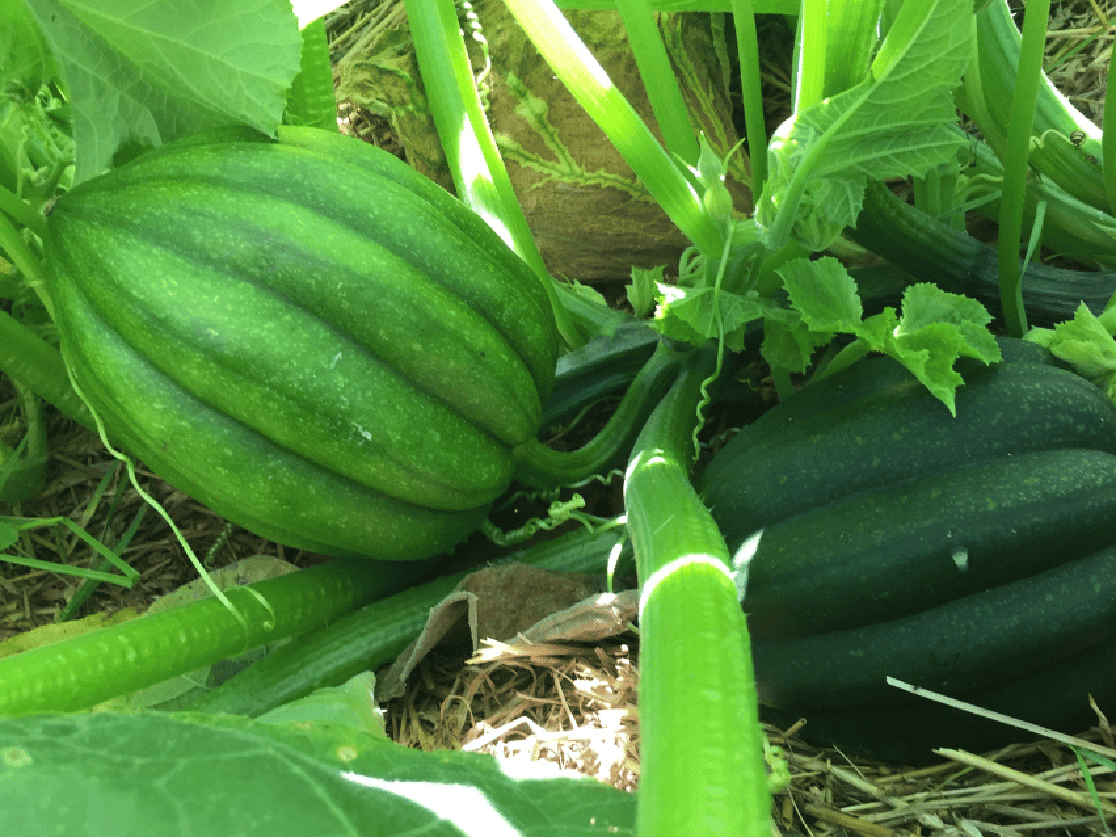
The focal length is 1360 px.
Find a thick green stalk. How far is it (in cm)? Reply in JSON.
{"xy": [375, 634], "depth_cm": 38.8}
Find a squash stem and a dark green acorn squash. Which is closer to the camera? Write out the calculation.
Squash stem: pixel (606, 438), depth ~ 42.7 cm
Dark green acorn squash: pixel (304, 337), depth ~ 35.4 cm
Depths: 35.4 < 42.7
Answer: dark green acorn squash
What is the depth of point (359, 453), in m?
0.36
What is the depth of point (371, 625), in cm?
39.1
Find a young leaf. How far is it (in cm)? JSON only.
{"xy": [933, 337], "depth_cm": 34.1}
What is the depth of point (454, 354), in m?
0.37
